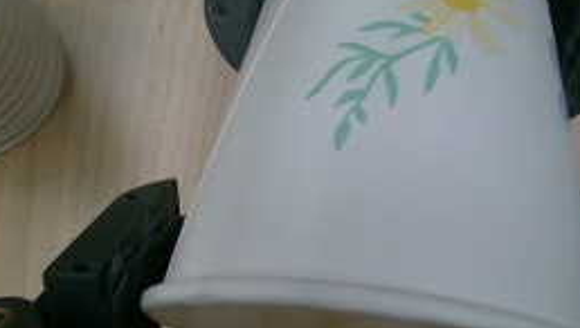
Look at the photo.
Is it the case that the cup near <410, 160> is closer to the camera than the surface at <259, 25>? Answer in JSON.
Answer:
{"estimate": true}
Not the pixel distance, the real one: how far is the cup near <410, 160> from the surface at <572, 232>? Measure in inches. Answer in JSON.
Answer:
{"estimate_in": 1.0}
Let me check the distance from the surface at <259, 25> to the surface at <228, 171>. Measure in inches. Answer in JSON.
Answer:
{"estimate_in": 1.0}
